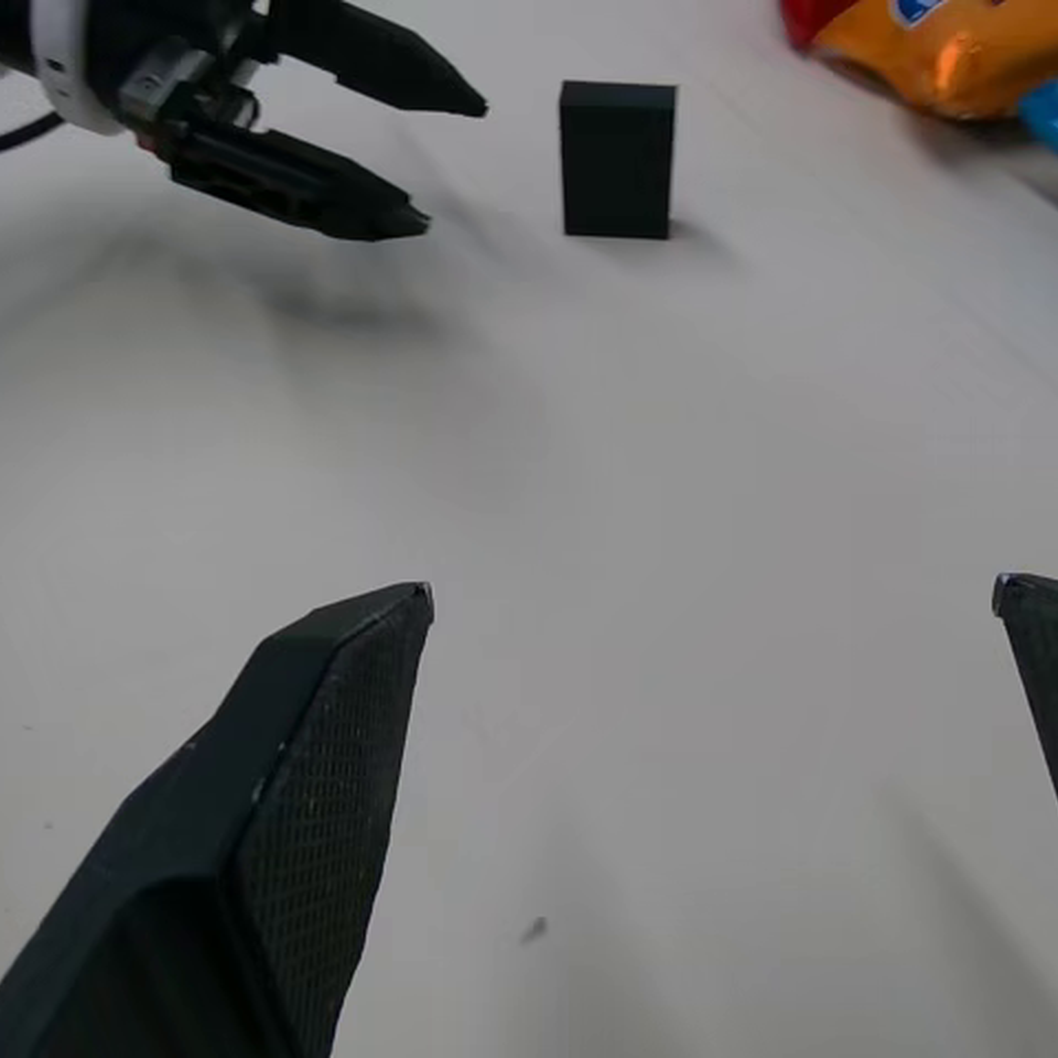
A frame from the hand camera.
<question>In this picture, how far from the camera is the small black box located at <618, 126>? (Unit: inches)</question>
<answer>13 inches.</answer>
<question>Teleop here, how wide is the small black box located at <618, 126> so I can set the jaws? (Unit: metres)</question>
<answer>0.04 metres.</answer>
